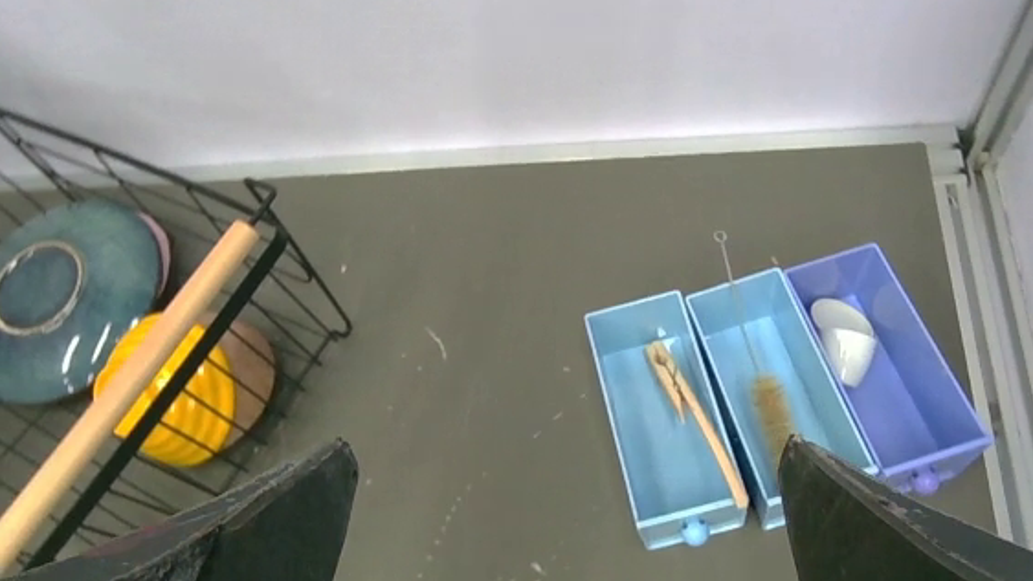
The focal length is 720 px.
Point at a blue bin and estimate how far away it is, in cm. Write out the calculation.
Location: (665, 459)
Edge pixels: (636, 300), (697, 542)
Apparent size = sqrt((697 - 636)**2 + (542 - 300)**2) = 250 px
Actual size ~ 18.3 cm
Distance from the camera = focal length * actual size / apparent size = 720 * 18.3 / 250 = 52.7 cm
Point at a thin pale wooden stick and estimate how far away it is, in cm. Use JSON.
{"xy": [90, 431], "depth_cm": 41.5}
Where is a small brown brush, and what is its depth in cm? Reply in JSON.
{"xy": [771, 404], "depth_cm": 52.1}
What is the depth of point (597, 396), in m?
0.592
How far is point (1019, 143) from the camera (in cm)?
62.6
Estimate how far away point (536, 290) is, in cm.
64.7
